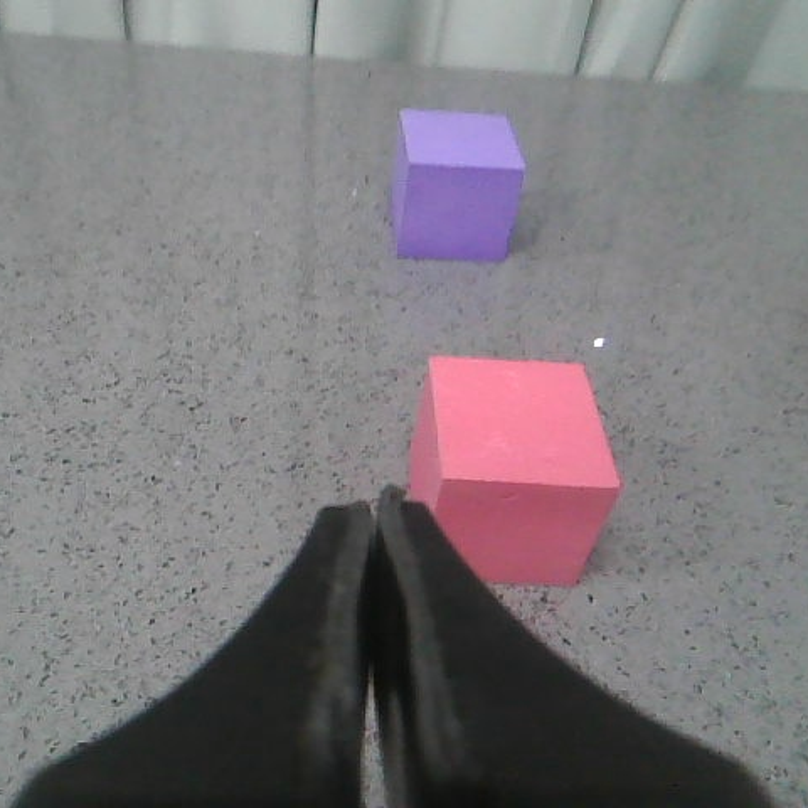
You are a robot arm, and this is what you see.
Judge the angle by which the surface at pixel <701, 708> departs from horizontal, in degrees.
Around 0 degrees.
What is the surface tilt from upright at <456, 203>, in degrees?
Around 1 degree.
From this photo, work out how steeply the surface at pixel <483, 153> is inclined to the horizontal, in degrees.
Around 1 degree.
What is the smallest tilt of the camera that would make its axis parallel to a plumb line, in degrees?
Around 45 degrees.
